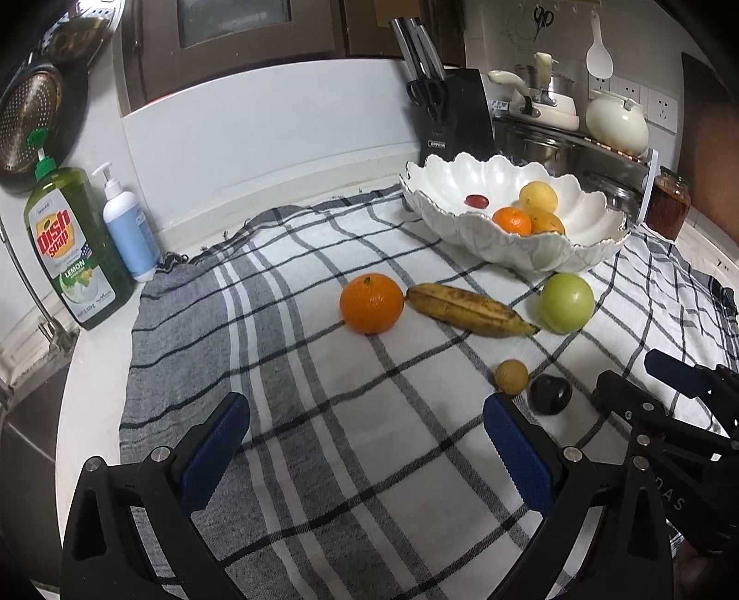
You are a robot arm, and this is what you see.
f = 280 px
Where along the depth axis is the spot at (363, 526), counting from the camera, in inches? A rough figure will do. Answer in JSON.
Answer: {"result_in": 5}
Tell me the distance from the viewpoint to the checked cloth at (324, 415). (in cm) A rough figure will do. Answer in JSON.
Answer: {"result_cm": 17}
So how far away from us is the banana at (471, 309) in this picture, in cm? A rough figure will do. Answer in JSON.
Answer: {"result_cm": 19}
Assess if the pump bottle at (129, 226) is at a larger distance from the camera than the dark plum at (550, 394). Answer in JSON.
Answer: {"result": true}
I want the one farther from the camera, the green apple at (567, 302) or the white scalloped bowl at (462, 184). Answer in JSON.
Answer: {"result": "white scalloped bowl"}
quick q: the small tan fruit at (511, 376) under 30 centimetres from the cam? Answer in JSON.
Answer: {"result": true}
